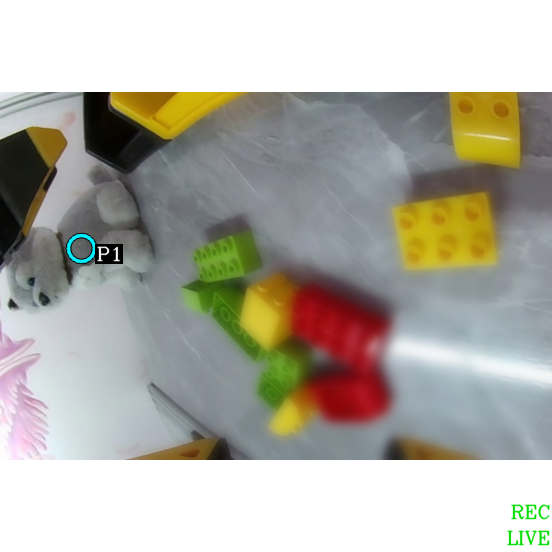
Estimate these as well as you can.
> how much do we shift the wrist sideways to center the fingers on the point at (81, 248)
0.275 meters left
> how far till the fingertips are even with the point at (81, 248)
about 0.238 meters
